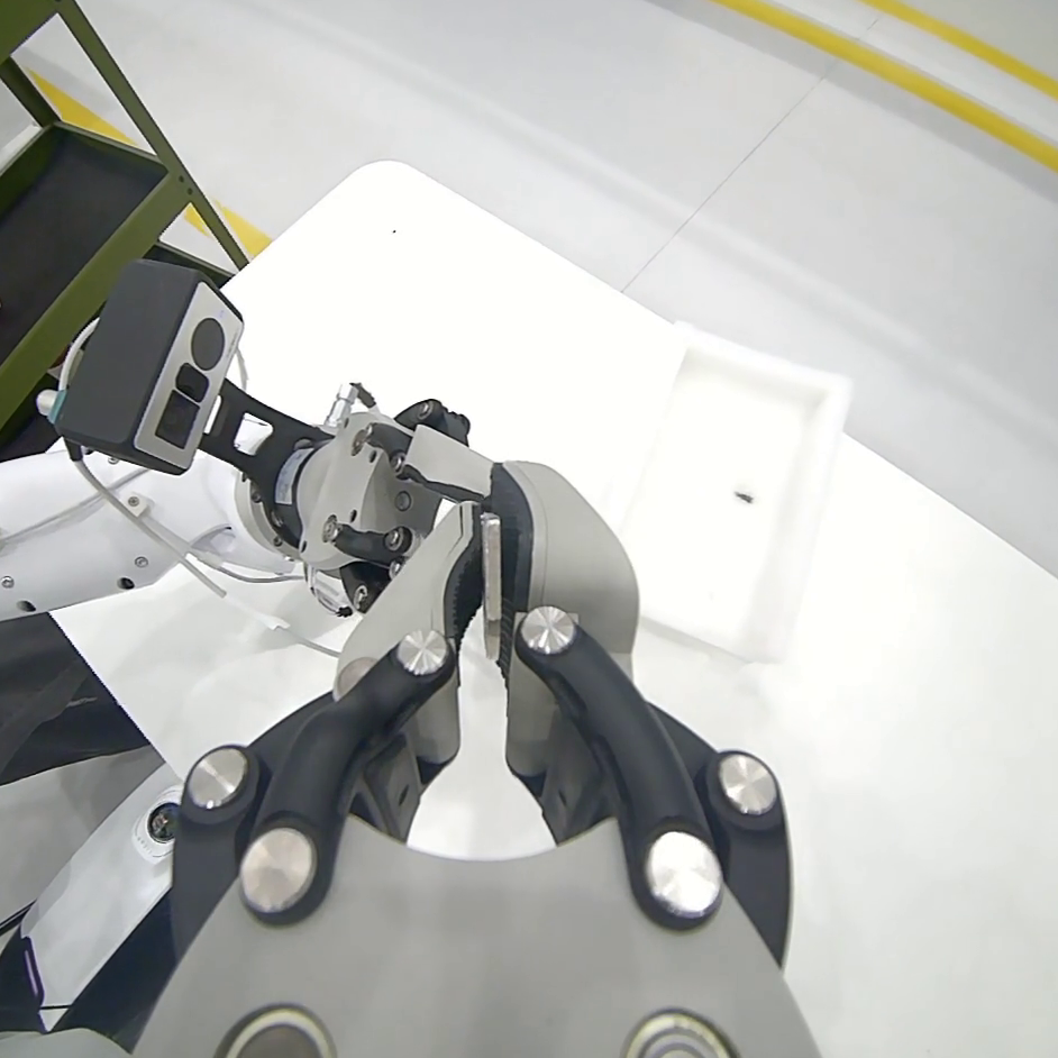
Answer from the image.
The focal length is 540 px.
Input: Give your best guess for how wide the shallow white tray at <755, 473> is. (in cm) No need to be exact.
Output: 16 centimetres
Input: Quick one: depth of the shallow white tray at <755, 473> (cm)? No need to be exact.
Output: 46 centimetres
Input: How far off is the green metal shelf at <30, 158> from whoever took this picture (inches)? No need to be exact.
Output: 36 inches
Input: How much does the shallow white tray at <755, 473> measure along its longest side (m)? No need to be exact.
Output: 0.25 metres
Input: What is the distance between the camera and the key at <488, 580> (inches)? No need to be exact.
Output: 5 inches
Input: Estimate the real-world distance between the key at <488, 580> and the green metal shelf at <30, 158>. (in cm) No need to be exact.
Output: 131 centimetres
